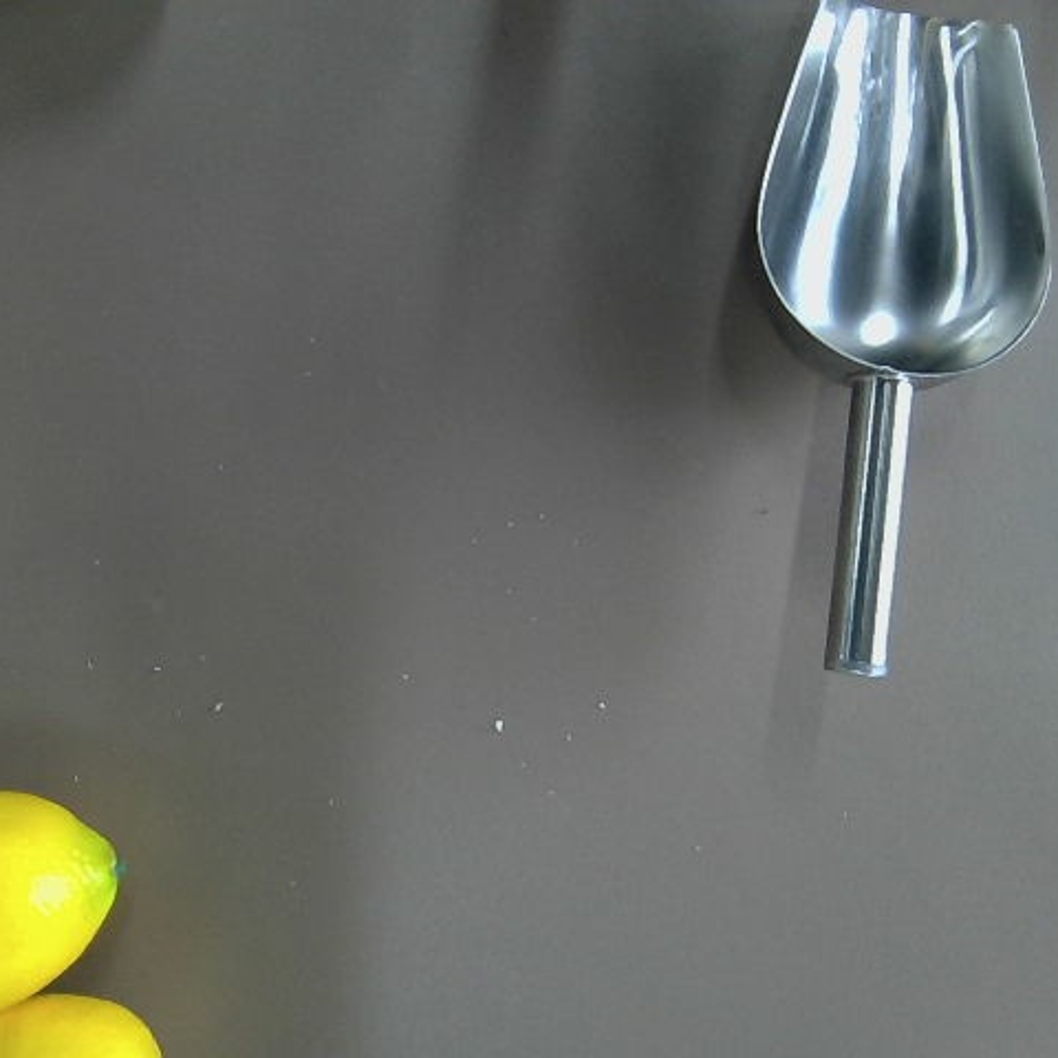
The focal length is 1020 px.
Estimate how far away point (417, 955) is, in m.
0.358
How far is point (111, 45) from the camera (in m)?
0.354
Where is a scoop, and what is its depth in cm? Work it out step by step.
Pixel: (902, 208)
Edge pixels: (790, 340), (1025, 331)
Span in the image = sqrt((1025 - 790)^2 + (340 - 331)^2) = 235 px
Real span: about 7.6 cm
Distance from the camera = focal length * real span / span in the image = 1020 * 7.6 / 235 = 33.0 cm
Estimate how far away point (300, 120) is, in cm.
35.7
